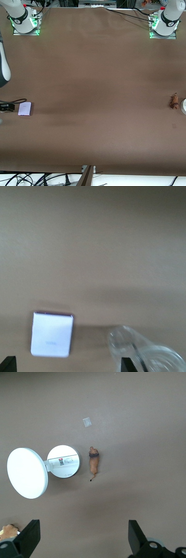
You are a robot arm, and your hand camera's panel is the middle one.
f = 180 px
Looking at the picture, what's the actual width of the phone @ 51,334, in cm? Digits only.
Answer:
7.9
How far off is the phone @ 51,334 from whoever took this picture, in cm? Digits only.
Answer:
34.8
